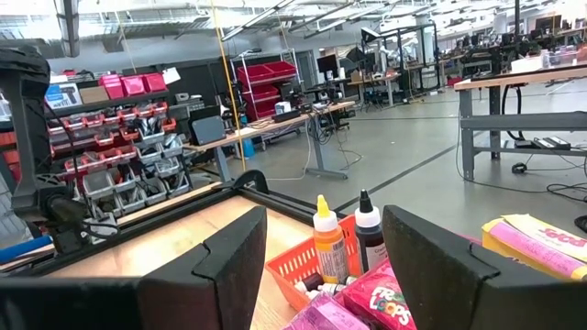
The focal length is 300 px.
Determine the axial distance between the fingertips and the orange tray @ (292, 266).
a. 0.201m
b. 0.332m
a
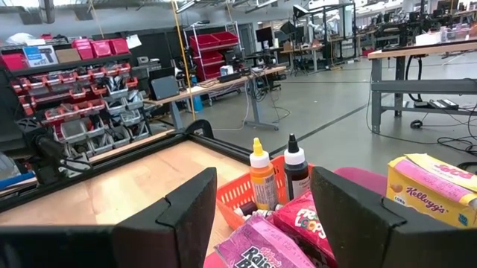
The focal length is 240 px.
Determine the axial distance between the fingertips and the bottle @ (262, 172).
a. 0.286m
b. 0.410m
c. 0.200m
c
